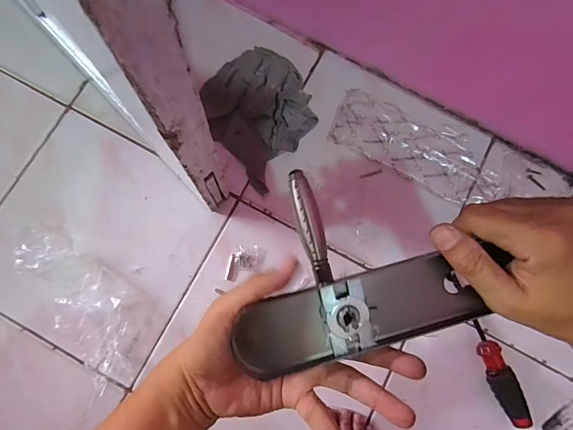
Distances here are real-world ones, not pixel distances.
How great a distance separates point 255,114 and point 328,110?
0.119m

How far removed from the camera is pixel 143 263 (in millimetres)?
497

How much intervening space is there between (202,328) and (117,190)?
342mm

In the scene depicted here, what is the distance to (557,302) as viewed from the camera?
22.8cm

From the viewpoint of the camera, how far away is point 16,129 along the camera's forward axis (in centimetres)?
51.3

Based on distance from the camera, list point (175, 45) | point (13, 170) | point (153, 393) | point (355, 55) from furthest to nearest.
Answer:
point (355, 55), point (13, 170), point (153, 393), point (175, 45)

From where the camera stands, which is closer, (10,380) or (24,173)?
(10,380)

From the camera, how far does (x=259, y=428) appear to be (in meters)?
0.474

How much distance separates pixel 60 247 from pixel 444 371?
1.829ft

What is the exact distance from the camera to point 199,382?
262 millimetres

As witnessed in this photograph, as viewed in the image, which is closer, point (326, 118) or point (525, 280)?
point (525, 280)

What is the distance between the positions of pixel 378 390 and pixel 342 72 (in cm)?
48.6

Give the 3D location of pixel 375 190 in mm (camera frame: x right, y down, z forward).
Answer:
(131, -37, 545)

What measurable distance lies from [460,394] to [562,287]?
1.148 ft

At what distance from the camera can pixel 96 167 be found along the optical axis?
51.6cm

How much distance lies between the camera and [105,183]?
0.513 m

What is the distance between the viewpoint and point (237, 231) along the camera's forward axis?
0.524m

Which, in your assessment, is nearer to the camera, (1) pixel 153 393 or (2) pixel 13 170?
(1) pixel 153 393

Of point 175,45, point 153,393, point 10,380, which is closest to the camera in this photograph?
point 175,45

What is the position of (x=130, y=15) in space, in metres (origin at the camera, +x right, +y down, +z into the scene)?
(-0.064, -0.082, 0.144)

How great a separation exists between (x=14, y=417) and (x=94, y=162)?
0.357 metres

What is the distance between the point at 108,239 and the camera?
1.649 ft

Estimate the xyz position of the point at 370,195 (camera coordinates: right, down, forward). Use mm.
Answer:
(124, -29, 544)
